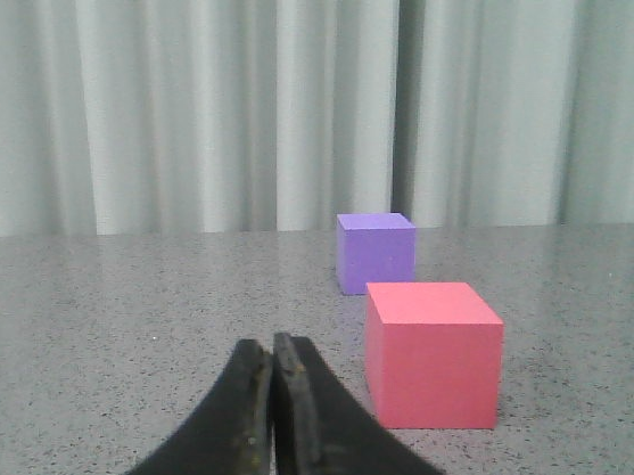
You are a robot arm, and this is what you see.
### What's the actual width across the pinkish-red cube at [431, 354]?
[1] 11.2cm
[2] 5.2cm
[3] 7.6cm
[4] 3.5cm
[3]

### closer one? the pinkish-red cube at [431, 354] / the purple cube at [375, 252]
[1] the pinkish-red cube
[2] the purple cube
[1]

